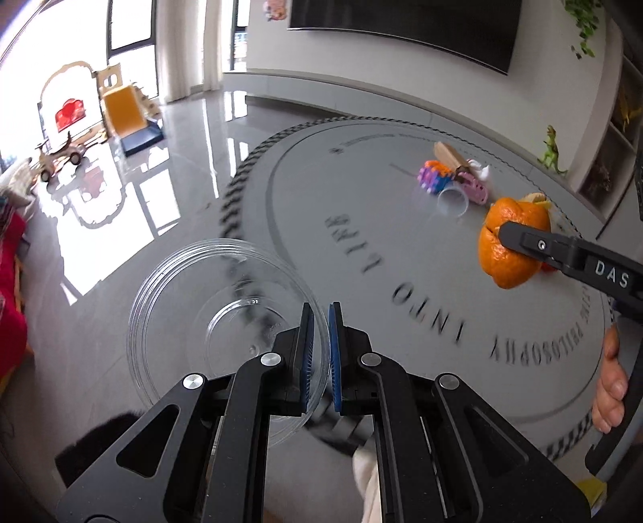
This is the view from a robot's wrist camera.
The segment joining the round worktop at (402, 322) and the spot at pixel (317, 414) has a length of 4 inches.
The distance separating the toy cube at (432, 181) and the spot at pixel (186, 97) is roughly 140 inches.
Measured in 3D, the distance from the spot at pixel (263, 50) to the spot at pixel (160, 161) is 58 inches.
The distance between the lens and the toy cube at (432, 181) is 13 inches.
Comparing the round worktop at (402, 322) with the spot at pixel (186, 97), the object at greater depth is the spot at pixel (186, 97).
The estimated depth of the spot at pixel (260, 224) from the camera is 10 inches.
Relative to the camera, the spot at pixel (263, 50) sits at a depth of 65 inches.
